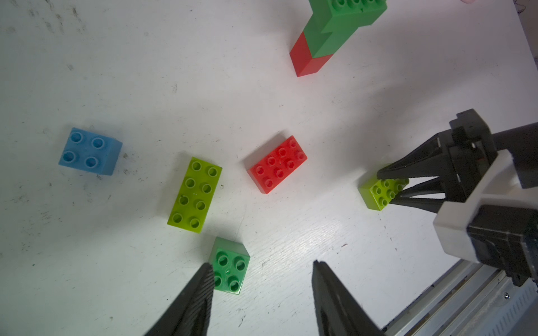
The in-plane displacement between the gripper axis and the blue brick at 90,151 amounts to 5.9 inches left and 1.0 inches up.
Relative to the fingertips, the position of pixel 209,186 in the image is higher.
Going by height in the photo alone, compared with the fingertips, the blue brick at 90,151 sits higher.
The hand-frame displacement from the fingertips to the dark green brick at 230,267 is 1.2 inches left, 2.4 inches down and 1.9 inches forward.
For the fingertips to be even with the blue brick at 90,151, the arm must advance 3.4 inches.
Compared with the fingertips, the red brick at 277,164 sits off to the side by 0.5 inches right.
